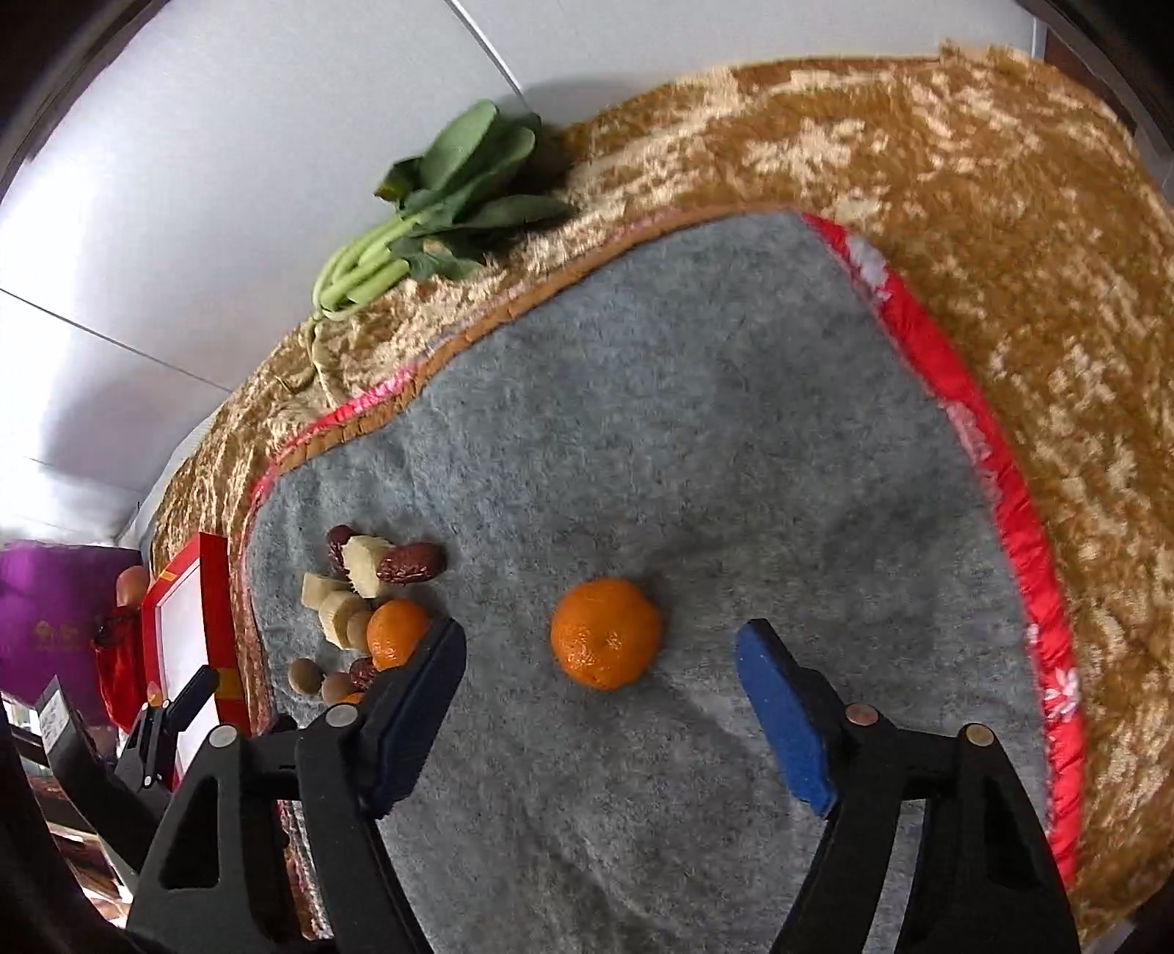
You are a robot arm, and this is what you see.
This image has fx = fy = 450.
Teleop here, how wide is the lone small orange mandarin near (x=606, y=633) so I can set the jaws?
~4 centimeters
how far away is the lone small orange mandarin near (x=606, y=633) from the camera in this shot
~14 centimeters
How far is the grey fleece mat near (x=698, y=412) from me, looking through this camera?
~15 centimeters
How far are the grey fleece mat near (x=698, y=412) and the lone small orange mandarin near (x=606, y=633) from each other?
~8 centimeters
